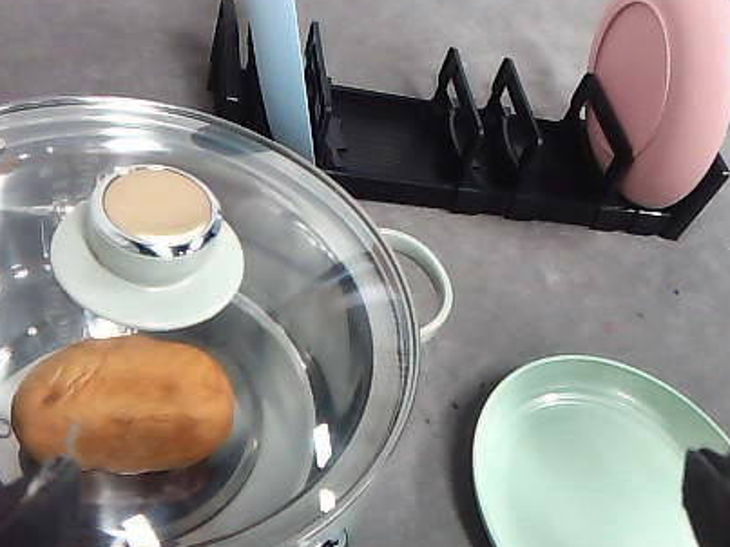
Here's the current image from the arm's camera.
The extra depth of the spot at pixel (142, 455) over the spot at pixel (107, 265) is 0.06 m.
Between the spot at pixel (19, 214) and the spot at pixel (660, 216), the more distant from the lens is the spot at pixel (660, 216).
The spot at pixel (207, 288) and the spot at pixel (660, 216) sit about 0.49 m from each other.
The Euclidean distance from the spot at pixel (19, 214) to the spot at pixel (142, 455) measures 0.13 m.
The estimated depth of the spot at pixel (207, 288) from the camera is 0.31 m.
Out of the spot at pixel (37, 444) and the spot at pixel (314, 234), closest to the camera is the spot at pixel (37, 444).
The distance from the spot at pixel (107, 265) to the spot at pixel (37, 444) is 0.11 m.
